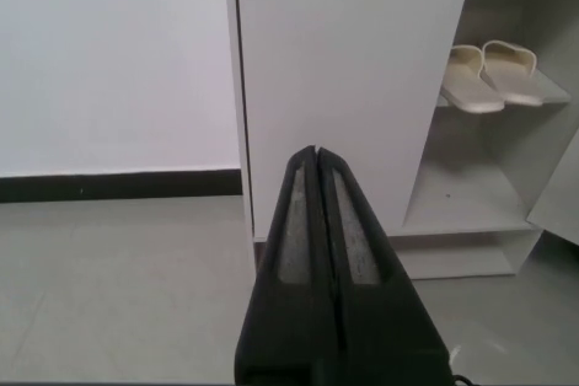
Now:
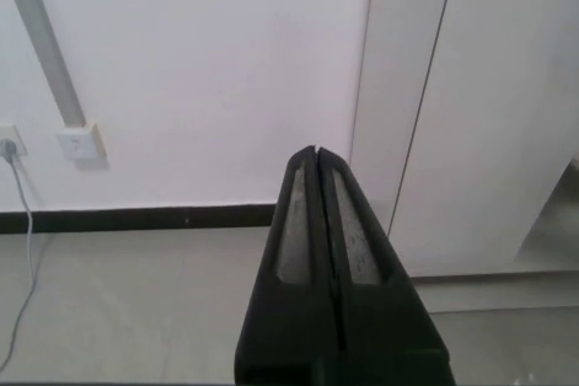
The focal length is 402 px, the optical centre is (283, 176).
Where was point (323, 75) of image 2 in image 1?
[195, 19]
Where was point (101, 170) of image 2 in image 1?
out of view
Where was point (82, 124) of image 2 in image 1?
out of view
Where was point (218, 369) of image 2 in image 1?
[78, 344]
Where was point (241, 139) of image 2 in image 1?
[118, 95]
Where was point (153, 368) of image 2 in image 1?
[6, 343]
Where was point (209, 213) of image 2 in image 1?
[98, 181]
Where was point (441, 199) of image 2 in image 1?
[294, 139]
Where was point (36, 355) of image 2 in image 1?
out of view
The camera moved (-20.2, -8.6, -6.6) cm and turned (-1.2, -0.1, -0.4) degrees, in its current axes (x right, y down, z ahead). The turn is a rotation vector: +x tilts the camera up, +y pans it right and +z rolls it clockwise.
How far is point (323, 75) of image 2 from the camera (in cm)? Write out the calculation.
Match in image 1: (195, 19)
Lens distortion: small
With the camera's turn undone = (195, 19) rotated by (1.2, 0.1, 0.4) degrees = (196, 9)
Parallax in x = 196 - 323 = -127 px
Pixels from centre = 196 - 283 = -87 px
Depth = (focal length * move right - pixels from centre * move ahead) / parallax = (402 * (-20.2) - (-87) * (-6.6)) / (-127) = (-8120.4 - 574.2) / (-127) = -8694.6 / (-127) = 68.5 cm
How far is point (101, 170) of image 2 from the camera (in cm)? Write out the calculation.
Match in image 1: out of view, so can't triangulate
Depth: about 77.6 cm
